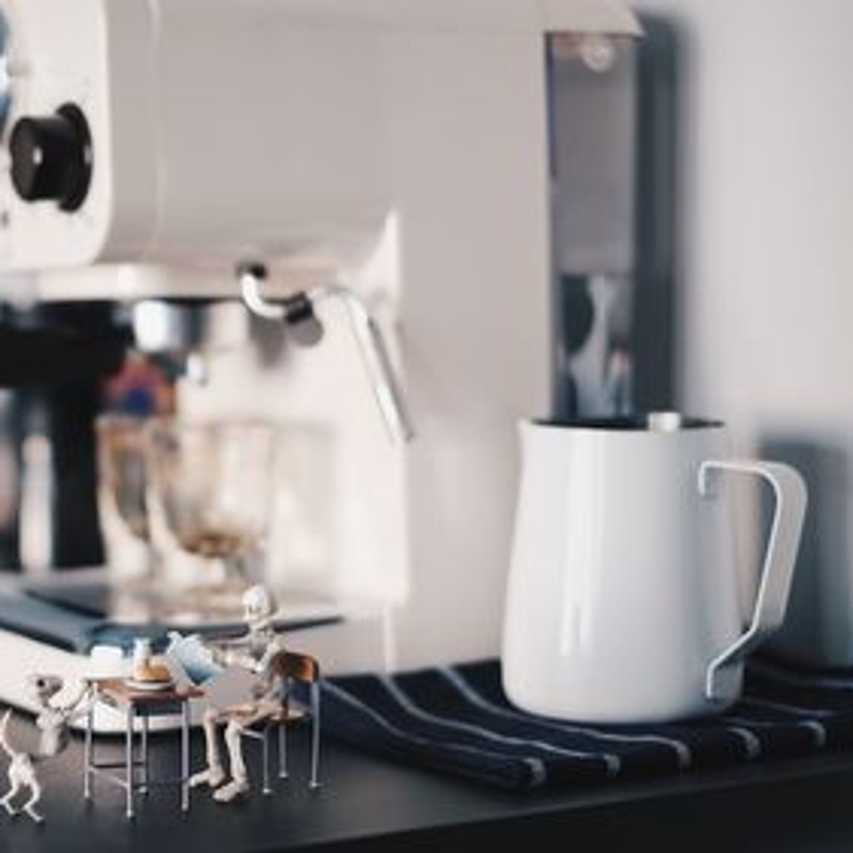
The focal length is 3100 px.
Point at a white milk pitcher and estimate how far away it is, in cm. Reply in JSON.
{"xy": [635, 572], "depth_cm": 102.9}
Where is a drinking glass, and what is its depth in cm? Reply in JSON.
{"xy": [214, 496], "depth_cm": 116.5}
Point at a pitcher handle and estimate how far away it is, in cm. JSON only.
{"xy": [769, 572], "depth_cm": 102.5}
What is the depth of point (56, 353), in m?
1.175
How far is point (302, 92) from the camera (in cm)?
109.3
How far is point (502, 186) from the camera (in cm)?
113.3
